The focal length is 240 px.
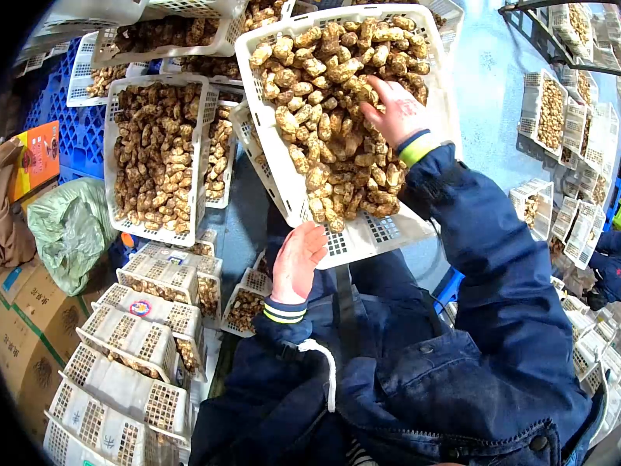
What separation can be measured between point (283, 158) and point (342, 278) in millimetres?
272

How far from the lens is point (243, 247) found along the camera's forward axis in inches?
47.23

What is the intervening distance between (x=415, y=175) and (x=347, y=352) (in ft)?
0.983

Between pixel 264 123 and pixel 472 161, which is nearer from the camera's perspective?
pixel 264 123

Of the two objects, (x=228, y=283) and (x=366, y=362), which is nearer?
(x=366, y=362)

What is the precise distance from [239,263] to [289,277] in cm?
95.5

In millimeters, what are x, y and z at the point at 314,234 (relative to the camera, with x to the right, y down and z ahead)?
(8, 3, 429)

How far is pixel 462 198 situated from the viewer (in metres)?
0.253

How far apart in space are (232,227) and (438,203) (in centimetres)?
102.3

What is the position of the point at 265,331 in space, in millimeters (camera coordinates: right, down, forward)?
(-71, 151, 343)

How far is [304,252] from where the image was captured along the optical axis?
1.431 ft

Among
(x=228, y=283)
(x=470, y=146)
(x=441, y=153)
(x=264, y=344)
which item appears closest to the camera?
(x=441, y=153)

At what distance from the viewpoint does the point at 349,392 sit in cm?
18.6

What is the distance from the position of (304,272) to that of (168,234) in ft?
1.606

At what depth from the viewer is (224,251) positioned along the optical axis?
4.003ft

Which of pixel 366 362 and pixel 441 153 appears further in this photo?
pixel 441 153

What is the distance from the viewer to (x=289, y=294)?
1.186ft

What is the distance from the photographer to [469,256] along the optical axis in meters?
0.266

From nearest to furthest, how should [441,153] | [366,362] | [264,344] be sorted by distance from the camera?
[366,362] → [441,153] → [264,344]

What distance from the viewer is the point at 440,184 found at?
28.0 centimetres

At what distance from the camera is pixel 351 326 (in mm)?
409

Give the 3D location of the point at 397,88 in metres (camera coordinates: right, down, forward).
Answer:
(0.131, -0.228, 0.307)

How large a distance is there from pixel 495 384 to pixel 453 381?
0.040m
